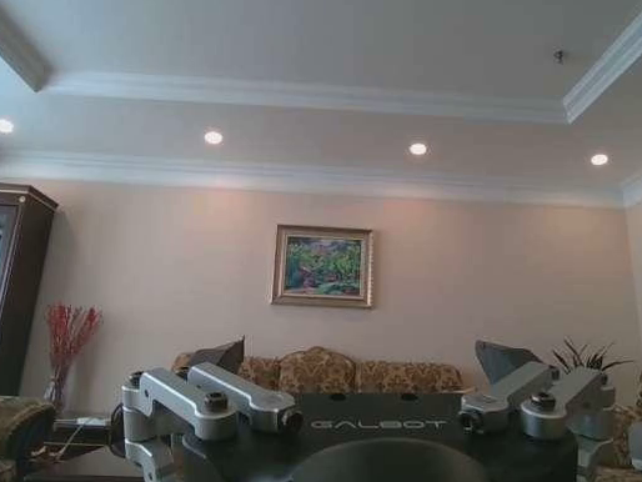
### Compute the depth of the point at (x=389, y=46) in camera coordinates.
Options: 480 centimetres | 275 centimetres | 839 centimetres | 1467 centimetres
275 centimetres

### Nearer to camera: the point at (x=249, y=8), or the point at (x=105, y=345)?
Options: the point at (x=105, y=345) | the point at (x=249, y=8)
the point at (x=249, y=8)

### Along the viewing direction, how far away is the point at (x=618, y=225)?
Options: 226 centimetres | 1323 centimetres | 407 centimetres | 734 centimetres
407 centimetres

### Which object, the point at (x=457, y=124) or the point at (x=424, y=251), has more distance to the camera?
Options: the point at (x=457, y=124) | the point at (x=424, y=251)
the point at (x=424, y=251)

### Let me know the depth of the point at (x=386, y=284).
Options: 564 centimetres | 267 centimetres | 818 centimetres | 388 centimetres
388 centimetres

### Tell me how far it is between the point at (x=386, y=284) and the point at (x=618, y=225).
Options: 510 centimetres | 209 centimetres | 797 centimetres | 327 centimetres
209 centimetres

